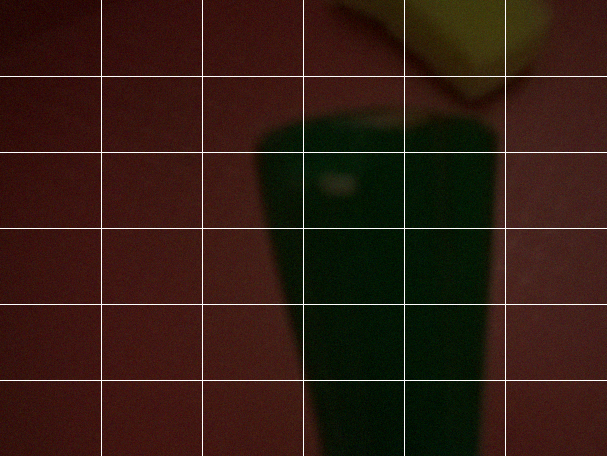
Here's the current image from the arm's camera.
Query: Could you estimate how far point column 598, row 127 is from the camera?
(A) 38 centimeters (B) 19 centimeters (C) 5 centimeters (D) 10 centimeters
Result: B
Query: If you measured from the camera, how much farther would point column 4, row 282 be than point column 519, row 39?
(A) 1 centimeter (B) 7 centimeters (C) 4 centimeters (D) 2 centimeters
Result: C
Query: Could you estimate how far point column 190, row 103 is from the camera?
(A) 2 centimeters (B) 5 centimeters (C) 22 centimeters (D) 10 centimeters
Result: C
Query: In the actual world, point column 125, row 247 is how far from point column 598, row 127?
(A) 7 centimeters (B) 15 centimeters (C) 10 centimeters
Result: B
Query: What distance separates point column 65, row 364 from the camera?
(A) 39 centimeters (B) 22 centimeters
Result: B
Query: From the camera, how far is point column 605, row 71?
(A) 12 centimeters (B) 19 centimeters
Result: B
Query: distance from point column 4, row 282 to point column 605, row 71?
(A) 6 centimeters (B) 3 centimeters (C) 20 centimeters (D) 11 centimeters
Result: C
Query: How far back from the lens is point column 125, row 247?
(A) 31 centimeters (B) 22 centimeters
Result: B
